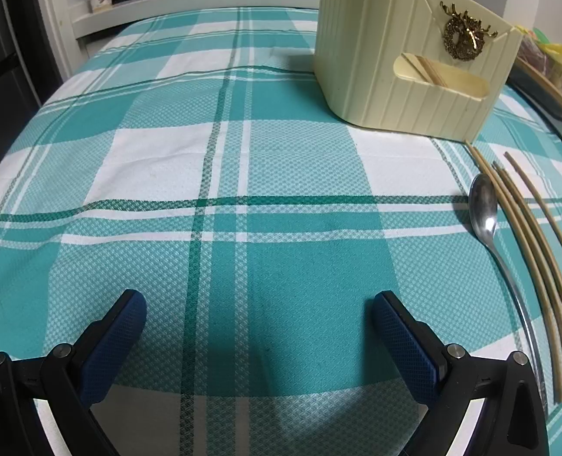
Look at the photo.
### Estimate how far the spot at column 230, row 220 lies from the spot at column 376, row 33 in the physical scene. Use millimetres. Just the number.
145

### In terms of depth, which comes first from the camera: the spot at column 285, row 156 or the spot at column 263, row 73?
spot at column 285, row 156

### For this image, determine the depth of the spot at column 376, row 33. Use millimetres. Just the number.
127

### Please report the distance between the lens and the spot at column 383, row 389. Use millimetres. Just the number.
93

